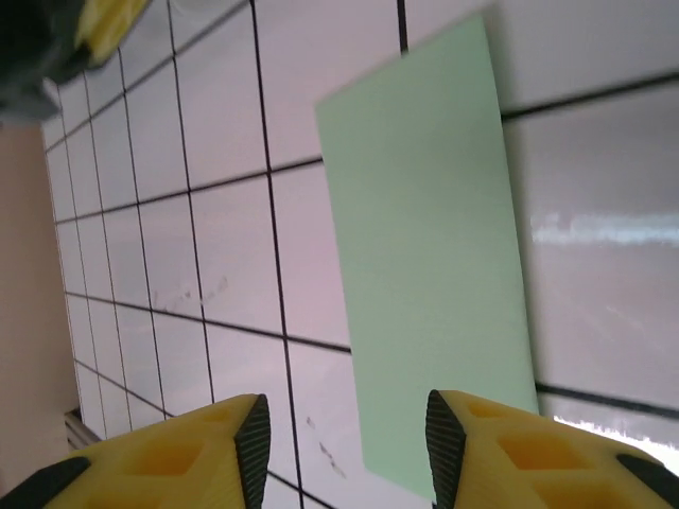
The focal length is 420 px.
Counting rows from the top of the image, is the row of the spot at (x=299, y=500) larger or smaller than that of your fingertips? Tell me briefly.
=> The row number is larger for the spot at (x=299, y=500).
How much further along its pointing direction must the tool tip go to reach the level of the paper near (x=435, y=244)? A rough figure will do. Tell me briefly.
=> Along the tool axis, the paper near (x=435, y=244) sits beyond the tool tip by 0.09 m.
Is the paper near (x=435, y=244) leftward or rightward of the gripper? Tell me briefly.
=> The side of the gripper that the paper near (x=435, y=244) is on is the right.
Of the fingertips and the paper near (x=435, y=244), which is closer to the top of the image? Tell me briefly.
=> The paper near (x=435, y=244) is nearer the top of the image than the fingertips.
